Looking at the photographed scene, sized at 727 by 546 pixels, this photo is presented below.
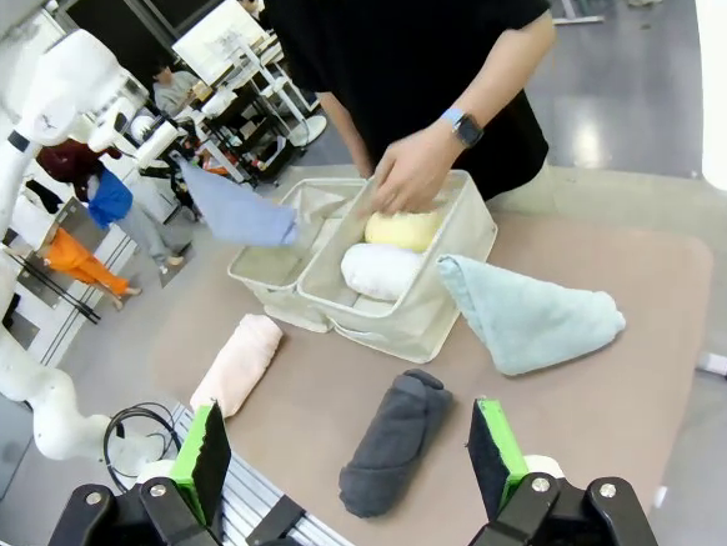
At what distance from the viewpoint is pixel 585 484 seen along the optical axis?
0.457m

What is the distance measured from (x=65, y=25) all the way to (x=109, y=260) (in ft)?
7.646

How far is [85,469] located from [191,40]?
123.67 inches

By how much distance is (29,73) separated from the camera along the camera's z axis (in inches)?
118.04

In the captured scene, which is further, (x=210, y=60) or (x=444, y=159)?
(x=210, y=60)

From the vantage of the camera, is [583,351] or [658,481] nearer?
[658,481]

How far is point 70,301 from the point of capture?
12.113ft

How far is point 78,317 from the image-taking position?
149.69 inches

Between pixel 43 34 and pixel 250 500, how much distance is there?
14.211ft

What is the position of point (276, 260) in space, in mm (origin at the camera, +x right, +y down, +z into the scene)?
(-187, -27, 968)

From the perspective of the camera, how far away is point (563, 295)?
53.4 centimetres

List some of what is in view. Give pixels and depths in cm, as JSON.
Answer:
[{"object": "pale pink roll", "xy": [237, 362], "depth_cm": 81.8}, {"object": "dark grey roll", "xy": [392, 445], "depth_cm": 55.4}, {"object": "yellow rolled towel", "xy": [404, 230], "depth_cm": 76.7}, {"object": "white rolled towel", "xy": [377, 269], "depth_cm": 74.9}, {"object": "pale mint cone", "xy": [527, 320], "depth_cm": 53.0}]

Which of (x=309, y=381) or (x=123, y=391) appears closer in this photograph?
(x=309, y=381)

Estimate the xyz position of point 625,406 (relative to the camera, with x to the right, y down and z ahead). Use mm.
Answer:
(327, 165, 486)

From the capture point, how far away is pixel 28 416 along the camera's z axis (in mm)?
3235

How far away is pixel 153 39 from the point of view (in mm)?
3737

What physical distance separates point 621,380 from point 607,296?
0.117 metres

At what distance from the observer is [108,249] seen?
12.880 feet
